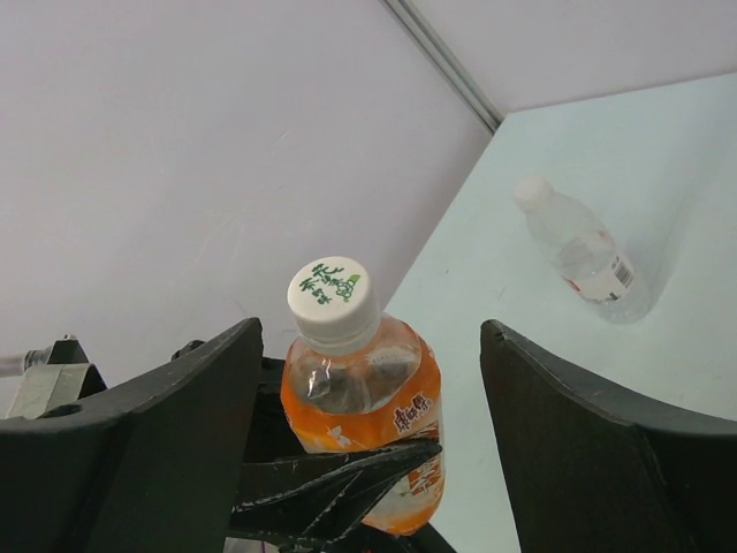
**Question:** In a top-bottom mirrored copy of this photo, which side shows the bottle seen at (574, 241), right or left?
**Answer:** Right.

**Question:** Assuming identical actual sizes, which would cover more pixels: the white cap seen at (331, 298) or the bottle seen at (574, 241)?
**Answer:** The white cap.

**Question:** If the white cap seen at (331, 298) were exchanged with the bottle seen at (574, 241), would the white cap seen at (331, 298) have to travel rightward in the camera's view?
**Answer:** Yes.

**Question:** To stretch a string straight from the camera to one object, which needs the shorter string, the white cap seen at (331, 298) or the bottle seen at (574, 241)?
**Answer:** The white cap.

